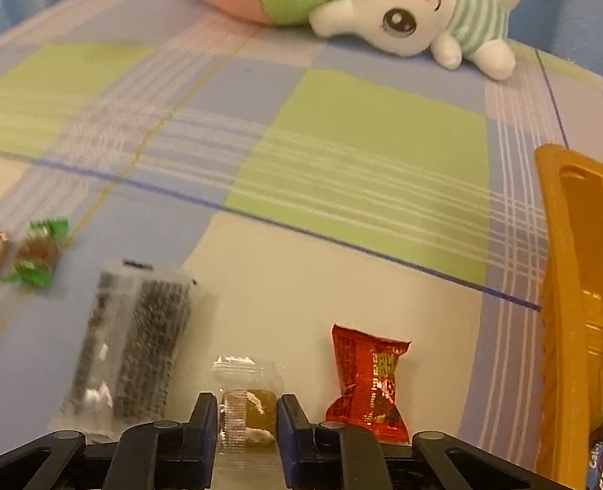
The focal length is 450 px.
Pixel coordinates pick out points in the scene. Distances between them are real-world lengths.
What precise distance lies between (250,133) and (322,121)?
5.1 centimetres

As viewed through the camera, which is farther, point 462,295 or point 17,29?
point 17,29

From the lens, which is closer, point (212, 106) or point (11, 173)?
point (11, 173)

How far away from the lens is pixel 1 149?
0.943 feet

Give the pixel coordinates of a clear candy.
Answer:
[248, 411]

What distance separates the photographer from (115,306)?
17.7 centimetres

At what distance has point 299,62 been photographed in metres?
0.369

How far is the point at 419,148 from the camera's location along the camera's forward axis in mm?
296

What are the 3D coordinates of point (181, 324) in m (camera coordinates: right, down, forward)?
(-0.051, 0.034, 0.186)

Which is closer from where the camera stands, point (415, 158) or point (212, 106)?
point (415, 158)

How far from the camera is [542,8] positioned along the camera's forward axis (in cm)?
50.9

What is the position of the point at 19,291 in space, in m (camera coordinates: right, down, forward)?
(-0.147, 0.021, 0.205)

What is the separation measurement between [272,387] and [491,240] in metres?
0.150

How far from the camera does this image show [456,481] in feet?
0.225

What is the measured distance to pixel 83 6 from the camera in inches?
19.87

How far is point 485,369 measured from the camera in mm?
193

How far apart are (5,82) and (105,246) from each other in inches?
11.03

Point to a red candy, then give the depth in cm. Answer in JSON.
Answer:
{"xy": [369, 387], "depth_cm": 16.7}

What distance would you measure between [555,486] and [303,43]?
1.337 ft
